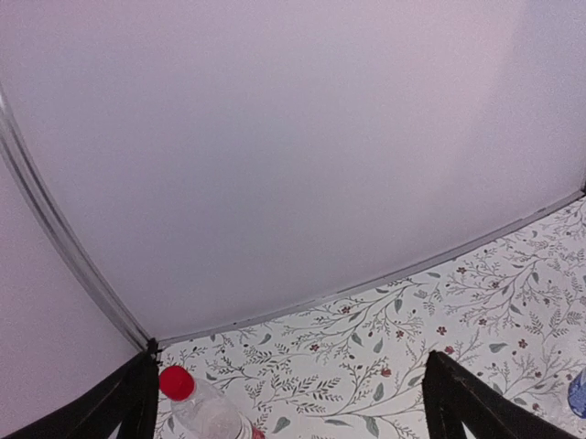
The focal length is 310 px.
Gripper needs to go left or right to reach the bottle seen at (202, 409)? Left.
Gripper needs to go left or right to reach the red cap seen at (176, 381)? Left.
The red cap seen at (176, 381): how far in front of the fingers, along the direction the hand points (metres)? 0.092 metres.
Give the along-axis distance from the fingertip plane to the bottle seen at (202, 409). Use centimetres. 9.3 centimetres.
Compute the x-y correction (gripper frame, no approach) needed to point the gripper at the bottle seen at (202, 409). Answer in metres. 0.088 metres left, then 0.203 metres down.
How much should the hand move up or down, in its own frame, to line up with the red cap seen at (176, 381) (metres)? 0.153 metres down.
